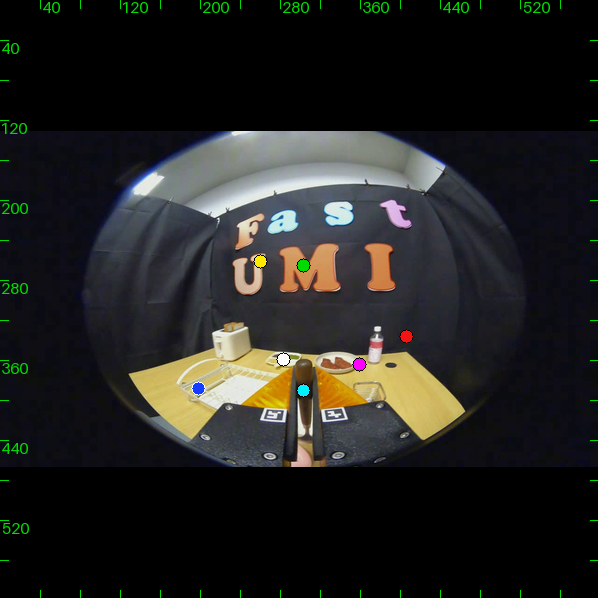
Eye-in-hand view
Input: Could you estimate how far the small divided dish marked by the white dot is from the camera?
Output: 69.6 centimetres
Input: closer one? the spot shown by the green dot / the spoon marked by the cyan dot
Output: the spoon marked by the cyan dot
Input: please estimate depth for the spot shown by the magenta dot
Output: 63.4 centimetres
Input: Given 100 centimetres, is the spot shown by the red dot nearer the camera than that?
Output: yep
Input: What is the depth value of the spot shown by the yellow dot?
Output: 92.6 centimetres
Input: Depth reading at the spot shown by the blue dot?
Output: 33.9 centimetres
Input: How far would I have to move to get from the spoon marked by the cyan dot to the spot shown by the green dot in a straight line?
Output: 82.3 centimetres
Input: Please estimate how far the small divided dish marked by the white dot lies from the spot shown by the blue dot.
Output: 43.7 centimetres
